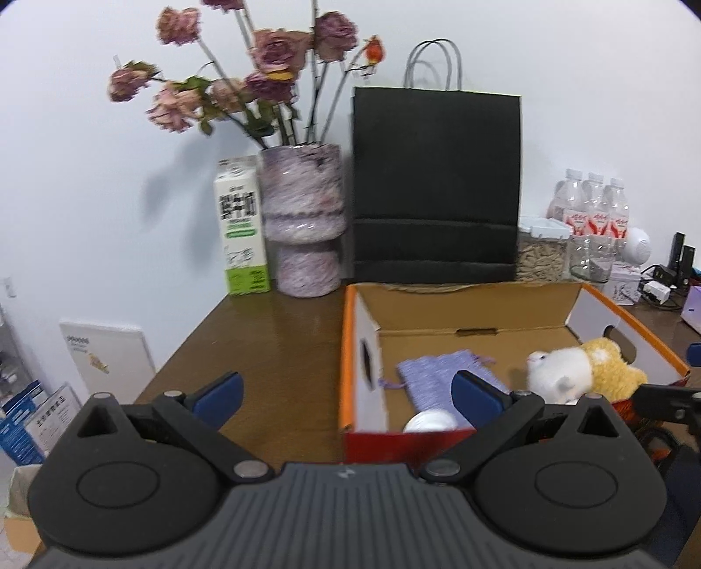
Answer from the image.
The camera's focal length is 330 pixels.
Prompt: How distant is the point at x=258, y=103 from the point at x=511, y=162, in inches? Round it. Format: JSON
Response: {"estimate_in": 15}

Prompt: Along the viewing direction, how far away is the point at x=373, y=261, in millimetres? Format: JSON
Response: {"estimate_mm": 498}

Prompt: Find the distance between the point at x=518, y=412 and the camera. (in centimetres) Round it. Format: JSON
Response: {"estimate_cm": 8}

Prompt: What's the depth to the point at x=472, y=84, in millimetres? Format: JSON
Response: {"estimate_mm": 469}

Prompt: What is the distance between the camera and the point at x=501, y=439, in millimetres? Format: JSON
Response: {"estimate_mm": 68}

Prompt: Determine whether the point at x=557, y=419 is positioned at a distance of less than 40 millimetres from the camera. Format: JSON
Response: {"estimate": false}

